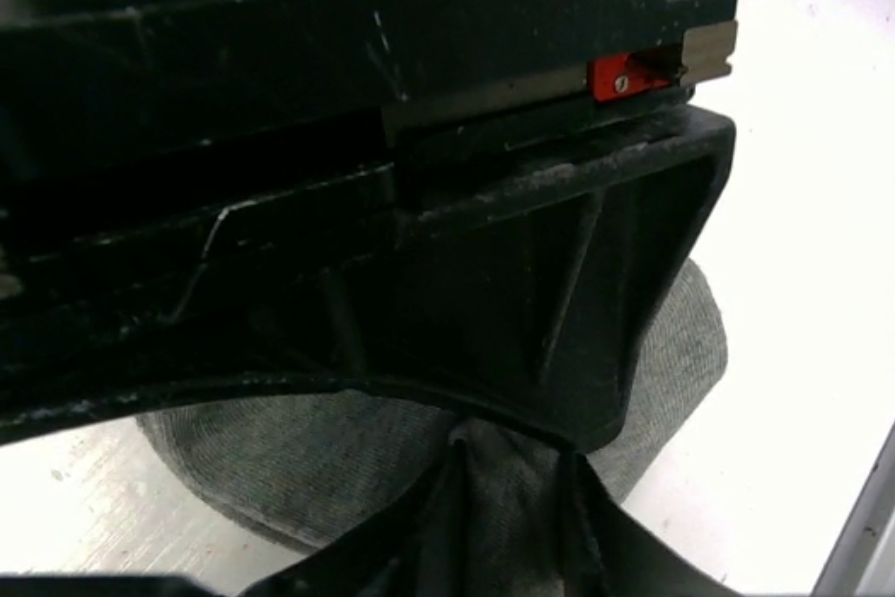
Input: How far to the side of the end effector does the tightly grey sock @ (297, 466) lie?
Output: Around 0.048m left.
